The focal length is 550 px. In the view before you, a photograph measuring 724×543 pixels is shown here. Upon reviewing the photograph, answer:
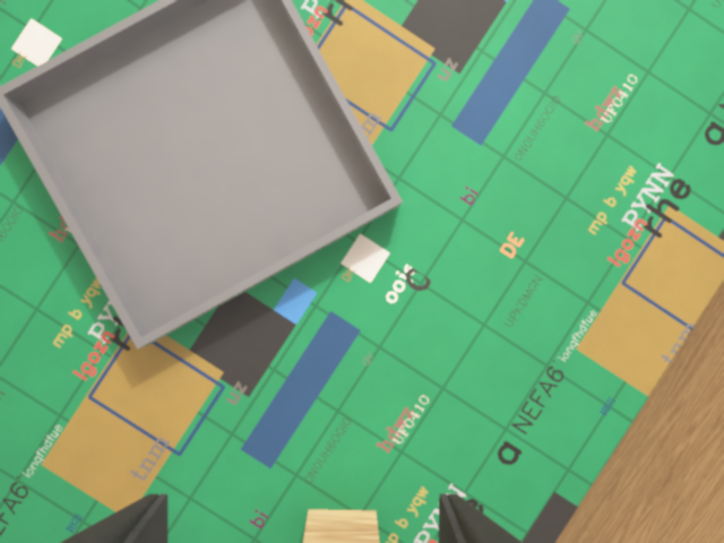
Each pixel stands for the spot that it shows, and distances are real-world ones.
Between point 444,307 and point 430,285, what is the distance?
12 mm

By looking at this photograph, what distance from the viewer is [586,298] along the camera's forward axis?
0.268 m

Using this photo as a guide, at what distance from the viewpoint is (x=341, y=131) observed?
0.261 m

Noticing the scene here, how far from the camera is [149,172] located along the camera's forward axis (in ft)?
0.851

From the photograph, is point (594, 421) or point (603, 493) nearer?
point (594, 421)

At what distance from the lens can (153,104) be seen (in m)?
0.259

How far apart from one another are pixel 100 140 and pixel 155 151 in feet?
0.085

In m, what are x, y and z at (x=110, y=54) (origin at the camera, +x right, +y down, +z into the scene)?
(-0.117, -0.101, 0.258)

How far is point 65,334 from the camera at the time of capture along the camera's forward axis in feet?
0.859

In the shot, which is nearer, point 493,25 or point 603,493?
point 493,25

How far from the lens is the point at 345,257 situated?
0.265 metres

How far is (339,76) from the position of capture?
0.264 metres

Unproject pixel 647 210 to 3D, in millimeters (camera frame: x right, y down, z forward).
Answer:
(138, -29, 268)

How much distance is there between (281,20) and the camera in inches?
10.25

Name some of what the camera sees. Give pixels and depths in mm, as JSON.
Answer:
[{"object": "tray", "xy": [196, 154], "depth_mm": 260}]

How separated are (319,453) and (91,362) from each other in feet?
0.382

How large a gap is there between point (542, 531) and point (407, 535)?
65mm
